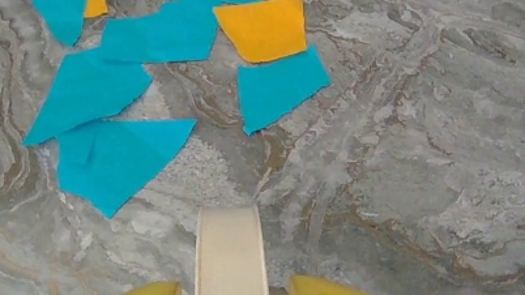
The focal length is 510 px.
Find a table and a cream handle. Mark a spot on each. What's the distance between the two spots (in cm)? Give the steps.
Table: pixel (462, 136), depth ≈ 32.0 cm
Cream handle: pixel (230, 247), depth ≈ 9.7 cm
Difference in the image plane ≈ 14.8 cm
Depth difference = 32.0 − 9.7 = 22.3 cm
Total distance = √(difference in the image plane² + depth difference²) = √(14.8² + 22.3²) = 26.8 cm
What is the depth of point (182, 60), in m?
0.353
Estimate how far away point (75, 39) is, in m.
0.361
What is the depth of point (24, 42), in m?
0.362
